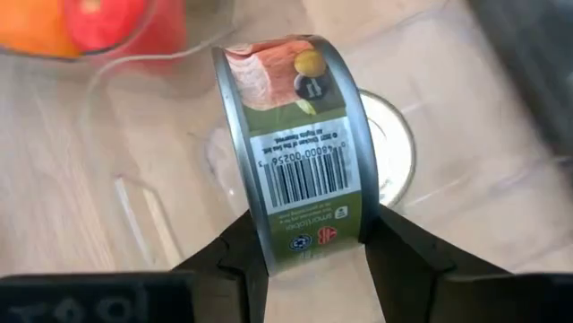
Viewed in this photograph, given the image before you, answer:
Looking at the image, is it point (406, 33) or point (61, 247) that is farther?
point (61, 247)

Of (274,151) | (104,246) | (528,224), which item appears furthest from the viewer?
(104,246)

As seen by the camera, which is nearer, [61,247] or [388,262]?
[388,262]

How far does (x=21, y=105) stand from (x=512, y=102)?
42.3 centimetres

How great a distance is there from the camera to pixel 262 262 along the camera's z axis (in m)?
0.078

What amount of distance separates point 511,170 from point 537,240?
0.050 metres

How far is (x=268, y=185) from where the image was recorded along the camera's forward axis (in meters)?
0.071

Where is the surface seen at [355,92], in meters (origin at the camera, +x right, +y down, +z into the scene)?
(0.018, -0.019, 0.077)

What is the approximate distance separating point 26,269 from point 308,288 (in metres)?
0.253

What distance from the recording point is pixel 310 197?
0.241 ft

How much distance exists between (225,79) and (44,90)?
0.295 metres

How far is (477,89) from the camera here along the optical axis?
8.32 inches

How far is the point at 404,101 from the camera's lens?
0.219 m

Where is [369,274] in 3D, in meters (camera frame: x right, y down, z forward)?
(0.060, 0.082, 0.213)

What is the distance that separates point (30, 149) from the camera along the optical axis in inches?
10.52

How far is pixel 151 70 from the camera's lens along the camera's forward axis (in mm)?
255

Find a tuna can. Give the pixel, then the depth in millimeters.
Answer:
(291, 135), 71 millimeters

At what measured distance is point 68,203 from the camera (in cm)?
25.6
